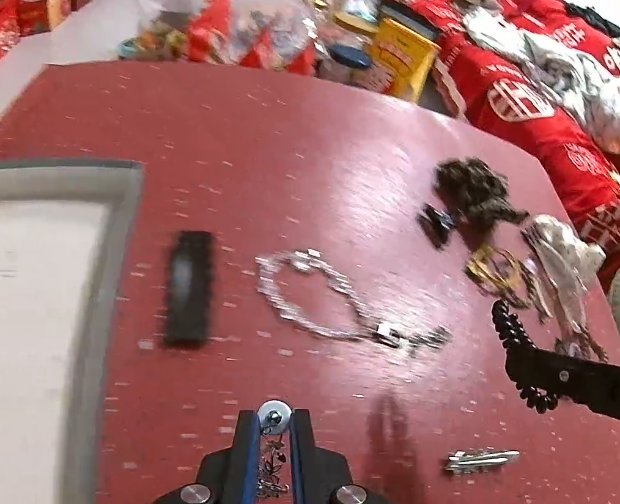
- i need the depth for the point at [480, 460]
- 8.3 inches
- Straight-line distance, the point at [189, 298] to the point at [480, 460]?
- 8.8 inches
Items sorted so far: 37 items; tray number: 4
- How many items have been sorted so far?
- So far, 37 items have been sorted.
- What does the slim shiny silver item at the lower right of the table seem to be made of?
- It seems to be made of metal.
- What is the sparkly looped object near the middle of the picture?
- a silvery bracelet
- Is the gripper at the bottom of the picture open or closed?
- The gripper is closed, or nearly so, around a small shiny item.
